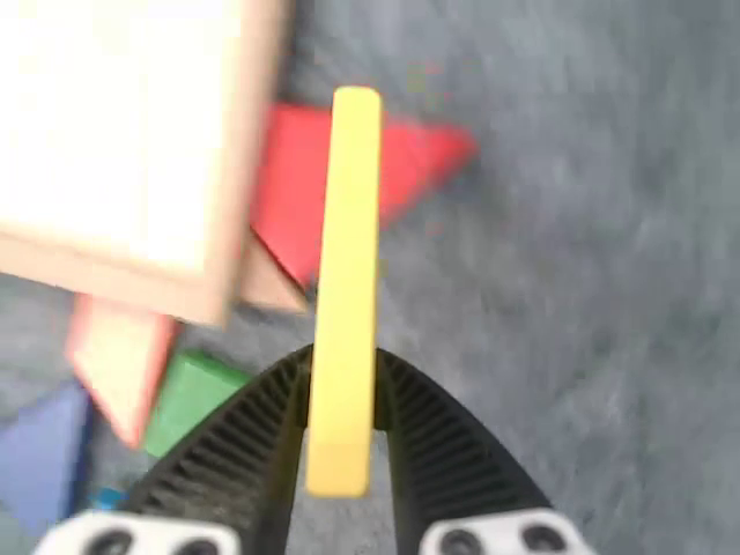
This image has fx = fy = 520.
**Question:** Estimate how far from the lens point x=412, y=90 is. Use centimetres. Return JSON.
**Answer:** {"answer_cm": 15.6}

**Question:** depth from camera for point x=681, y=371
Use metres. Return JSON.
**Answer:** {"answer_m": 0.175}

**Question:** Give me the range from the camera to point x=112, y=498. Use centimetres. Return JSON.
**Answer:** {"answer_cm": 16.8}

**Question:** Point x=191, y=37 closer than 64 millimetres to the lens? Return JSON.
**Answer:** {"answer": false}

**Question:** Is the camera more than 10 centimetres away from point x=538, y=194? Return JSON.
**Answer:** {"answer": true}

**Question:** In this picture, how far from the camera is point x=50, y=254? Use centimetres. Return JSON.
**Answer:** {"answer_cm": 15.7}

